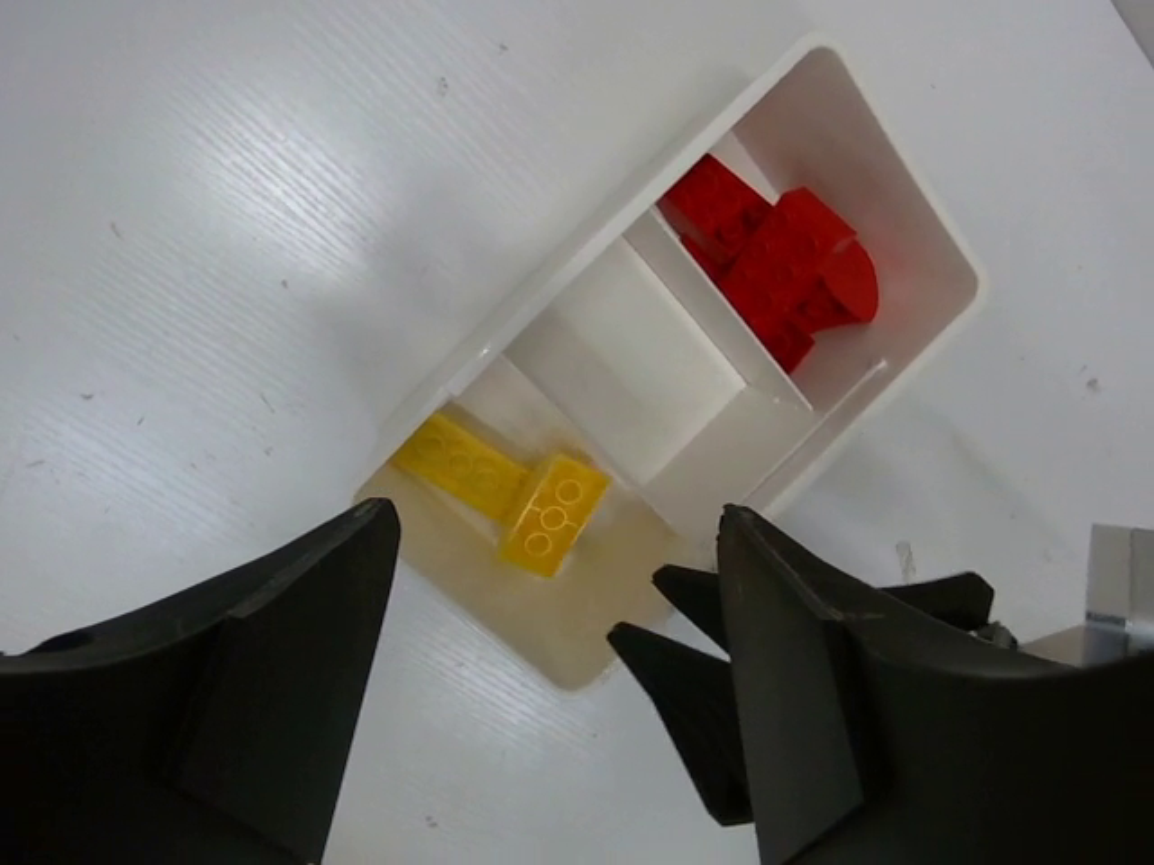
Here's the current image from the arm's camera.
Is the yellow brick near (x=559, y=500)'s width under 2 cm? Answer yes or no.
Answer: No
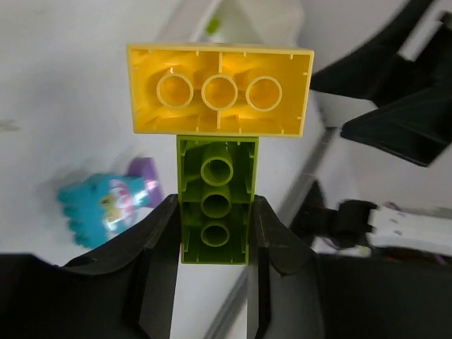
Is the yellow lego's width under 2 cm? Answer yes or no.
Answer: No
